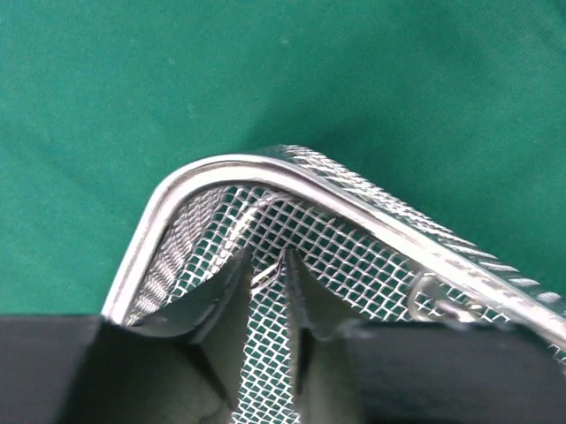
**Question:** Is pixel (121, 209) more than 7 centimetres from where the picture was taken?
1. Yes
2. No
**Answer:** 1

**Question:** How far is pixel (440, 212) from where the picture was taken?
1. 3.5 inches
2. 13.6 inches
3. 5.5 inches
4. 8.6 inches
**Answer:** 3

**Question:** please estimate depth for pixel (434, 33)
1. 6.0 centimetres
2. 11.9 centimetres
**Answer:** 2

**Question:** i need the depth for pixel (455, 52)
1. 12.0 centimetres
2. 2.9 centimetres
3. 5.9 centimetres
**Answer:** 1

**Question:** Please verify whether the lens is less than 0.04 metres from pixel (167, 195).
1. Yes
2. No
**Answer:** 2

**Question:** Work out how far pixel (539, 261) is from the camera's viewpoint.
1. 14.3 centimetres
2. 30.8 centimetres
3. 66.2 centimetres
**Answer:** 1

